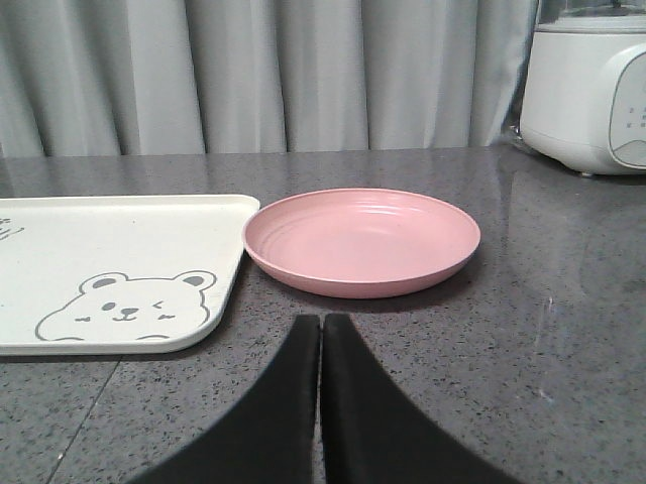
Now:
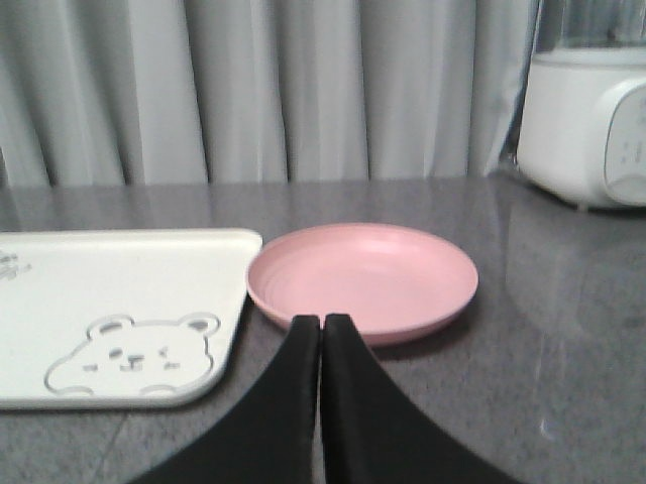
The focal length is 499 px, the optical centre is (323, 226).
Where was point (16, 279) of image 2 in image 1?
[8, 240]
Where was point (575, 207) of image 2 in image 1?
[579, 173]
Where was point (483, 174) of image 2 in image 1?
[485, 145]
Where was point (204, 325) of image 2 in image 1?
[200, 280]
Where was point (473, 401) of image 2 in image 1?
[475, 348]
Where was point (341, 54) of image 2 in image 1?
[341, 21]
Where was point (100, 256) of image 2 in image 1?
[94, 219]
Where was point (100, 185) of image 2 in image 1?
[96, 155]
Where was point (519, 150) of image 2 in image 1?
[521, 120]
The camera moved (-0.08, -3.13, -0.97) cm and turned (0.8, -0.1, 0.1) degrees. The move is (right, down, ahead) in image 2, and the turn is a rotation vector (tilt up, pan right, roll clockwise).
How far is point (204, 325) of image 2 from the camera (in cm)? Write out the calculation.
Same point in image 1: (200, 280)
Lens distortion: small
With the camera's turn undone = (200, 280) rotated by (-0.8, 0.1, -0.1) degrees = (201, 287)
Shift in y = 287 - 325 = -38 px
Pixels from centre = 287 - 226 = 61 px
Depth = (focal length · move down - pixels from centre · move ahead) / shift = (499 · (-3.13) - 61 · (-0.97)) / (-38) = (-1561.87 - (-59.17)) / (-38) = -1502.7 / (-38) = 39.5 cm
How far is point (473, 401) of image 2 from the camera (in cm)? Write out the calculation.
Same point in image 1: (475, 348)
Lens distortion: small
With the camera's turn undone = (475, 348) rotated by (-0.8, 0.1, -0.1) degrees = (477, 355)
Shift in y = 355 - 401 = -46 px
Pixels from centre = 355 - 226 = 129 px
Depth = (focal length · move down - pixels from centre · move ahead) / shift = (499 · (-3.13) - 129 · (-0.97)) / (-46) = (-1561.87 - (-125.13)) / (-46) = -1436.74 / (-46) = 31.2 cm
